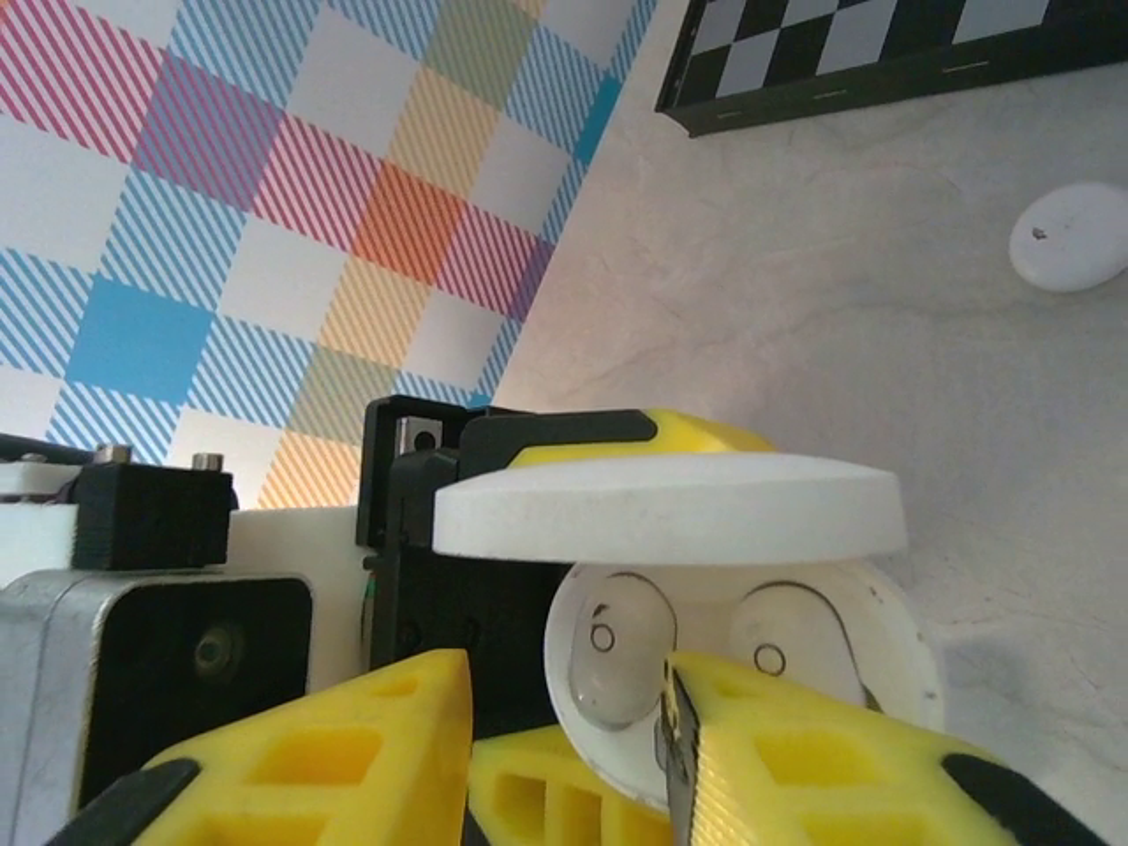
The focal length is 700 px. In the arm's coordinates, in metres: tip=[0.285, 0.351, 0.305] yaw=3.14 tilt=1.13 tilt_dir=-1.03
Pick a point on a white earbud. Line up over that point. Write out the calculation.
White earbud: at (1070, 237)
Going straight down, the gripper lands at: (654, 691)
Gap right in the picture ≈ 0.042 m
Gap up in the picture ≈ 0.193 m
Picture right, in the arm's axes = (cos(yaw), sin(yaw)) = (cos(3.14), sin(3.14)) = (-1.000, 0.002)
Picture up, in the arm's axes = (-sin(yaw), cos(yaw)) = (-0.002, -1.000)
Move = gap right × picture right + gap up × picture up = 0.042 × (-1.000, 0.002) + 0.193 × (-0.002, -1.000) = (-0.042, -0.193) m
Target = tip + move = (0.285, 0.351) + (-0.042, -0.193) = (0.243, 0.158) m
Distance to move = √((-0.042)² + (-0.193)²) = 0.198 m
Already lined up (within 0.02 m)? 0.198 ≥ 0.02, so no
